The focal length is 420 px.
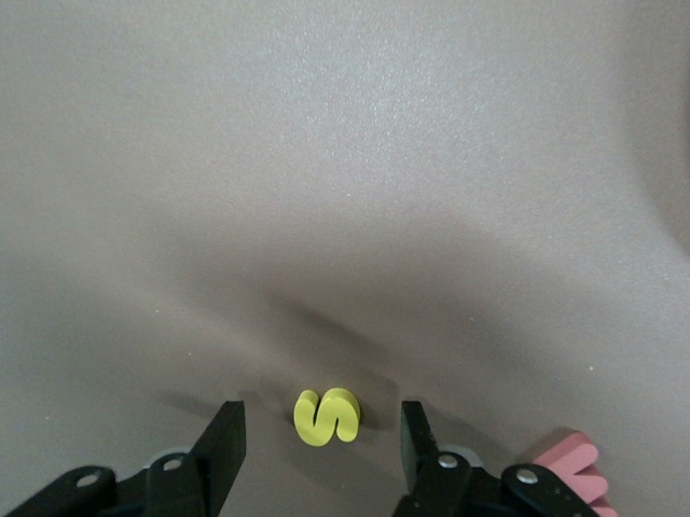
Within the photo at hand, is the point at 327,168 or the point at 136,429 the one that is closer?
the point at 327,168

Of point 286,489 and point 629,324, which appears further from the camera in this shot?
point 286,489

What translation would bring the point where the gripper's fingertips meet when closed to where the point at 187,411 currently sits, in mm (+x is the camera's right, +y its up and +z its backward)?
(-55, 2, -5)

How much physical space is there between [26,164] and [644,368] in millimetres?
240

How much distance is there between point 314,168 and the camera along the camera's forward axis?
0.483 feet

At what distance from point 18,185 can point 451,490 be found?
7.16 inches

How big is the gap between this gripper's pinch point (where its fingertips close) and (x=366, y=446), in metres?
0.02

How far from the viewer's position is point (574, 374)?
0.15m

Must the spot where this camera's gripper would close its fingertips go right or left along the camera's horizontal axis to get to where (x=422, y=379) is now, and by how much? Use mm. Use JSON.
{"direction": "right", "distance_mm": 38}

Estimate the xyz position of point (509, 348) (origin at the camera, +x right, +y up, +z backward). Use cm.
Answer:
(5.9, -3.1, -15.2)

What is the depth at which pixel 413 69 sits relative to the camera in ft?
0.45

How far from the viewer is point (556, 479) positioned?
104mm

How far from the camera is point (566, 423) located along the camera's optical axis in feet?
0.51

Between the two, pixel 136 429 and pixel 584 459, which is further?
pixel 136 429

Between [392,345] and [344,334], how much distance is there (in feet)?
0.06

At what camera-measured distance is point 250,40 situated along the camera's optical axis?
0.464 ft

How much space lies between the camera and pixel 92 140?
6.00 inches

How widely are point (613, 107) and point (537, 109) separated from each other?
0.079 ft

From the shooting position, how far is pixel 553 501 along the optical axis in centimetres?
9.5

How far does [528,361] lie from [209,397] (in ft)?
0.41

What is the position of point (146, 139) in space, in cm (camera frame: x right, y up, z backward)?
(-7.3, 4.5, -15.1)

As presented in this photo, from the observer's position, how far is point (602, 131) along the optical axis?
13.6cm

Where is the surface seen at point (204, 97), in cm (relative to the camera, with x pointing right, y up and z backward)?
(-5.1, 5.8, -14.6)

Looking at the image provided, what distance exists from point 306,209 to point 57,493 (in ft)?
0.35

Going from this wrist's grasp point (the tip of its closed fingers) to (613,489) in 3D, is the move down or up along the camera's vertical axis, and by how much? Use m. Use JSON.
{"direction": "down", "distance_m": 0.024}
